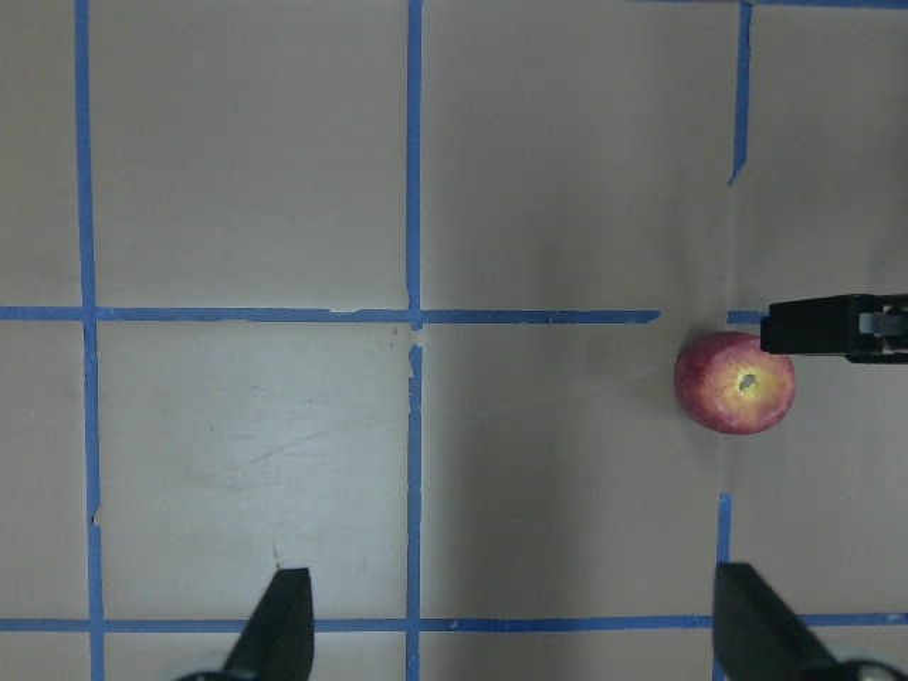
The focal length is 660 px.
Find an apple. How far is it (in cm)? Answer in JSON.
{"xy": [732, 386], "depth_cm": 43.7}
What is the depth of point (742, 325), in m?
0.50
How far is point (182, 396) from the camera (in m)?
0.49
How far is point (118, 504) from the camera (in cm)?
49.3
